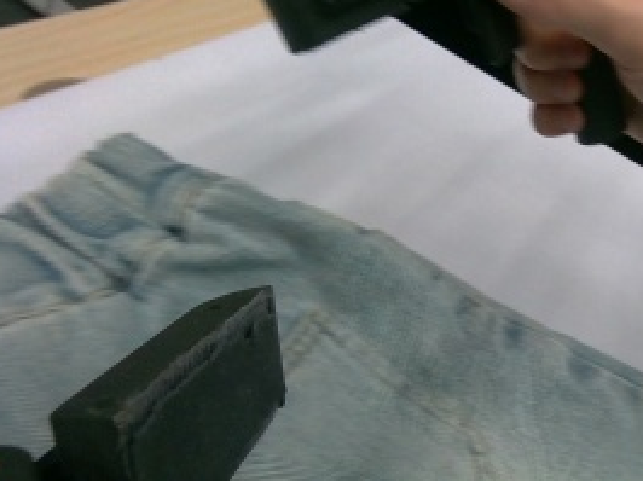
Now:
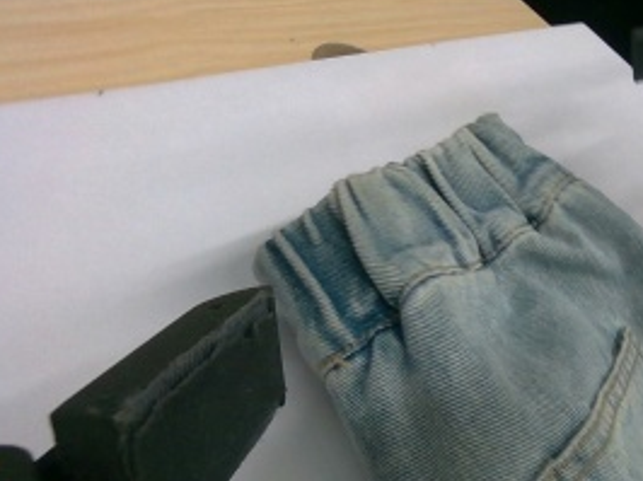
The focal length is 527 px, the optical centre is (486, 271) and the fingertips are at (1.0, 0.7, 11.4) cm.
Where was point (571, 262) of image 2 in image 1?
[226, 262]
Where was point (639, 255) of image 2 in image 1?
[302, 236]
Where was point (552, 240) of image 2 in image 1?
[199, 246]
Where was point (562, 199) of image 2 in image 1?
[198, 204]
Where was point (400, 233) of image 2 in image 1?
out of view
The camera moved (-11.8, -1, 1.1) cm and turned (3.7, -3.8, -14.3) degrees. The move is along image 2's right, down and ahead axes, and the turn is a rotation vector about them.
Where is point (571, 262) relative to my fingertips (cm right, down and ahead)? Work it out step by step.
Match in image 1: (226, 262)
Lens distortion: small
Corrected for the turn = (226, 262) rotated by (-3.7, 3.8, 14.3) degrees = (274, 238)
Parallax in x = 274 - 571 = -297 px
Pixels from centre = 274 - 486 = -212 px
Depth = (focal length * move right - pixels from centre * move ahead) / parallax = (527 * (-11.8) - (-212) * 1.1) / (-297) = (-6218.6 - (-233.2)) / (-297) = -5985.4 / (-297) = 20.2 cm
Right of the camera = (x - centre x) * depth / focal length = (571 - 486) * 20.2 / 527 = 3.3 cm
Down from the camera = (y - centre y) * depth / focal length = (262 - 271) * 20.2 / 527 = -0.3 cm
From the fingertips = (right, down, depth) - fingertips = (3.3, -0.3, 20.2) - (1.0, 0.7, 11.4) = (2.3, -1.0, 8.8) cm
Between the fingers? no
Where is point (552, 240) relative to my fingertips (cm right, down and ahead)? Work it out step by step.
Match in image 1: (199, 246)
Lens distortion: small
Corrected for the turn = (199, 246) rotated by (-3.7, 3.8, 14.3) degrees = (254, 217)
Parallax in x = 254 - 552 = -298 px
Pixels from centre = 254 - 486 = -232 px
Depth = (focal length * move right - pixels from centre * move ahead) / parallax = (527 * (-11.8) - (-232) * 1.1) / (-298) = (-6218.6 - (-255.2)) / (-298) = -5963.4 / (-298) = 20.0 cm
Right of the camera = (x - centre x) * depth / focal length = (552 - 486) * 20.0 / 527 = 2.5 cm
Down from the camera = (y - centre y) * depth / focal length = (240 - 271) * 20.0 / 527 = -1.2 cm
From the fingertips = (right, down, depth) - fingertips = (2.5, -1.2, 20.0) - (1.0, 0.7, 11.4) = (1.5, -1.9, 8.6) cm
Between the fingers? no
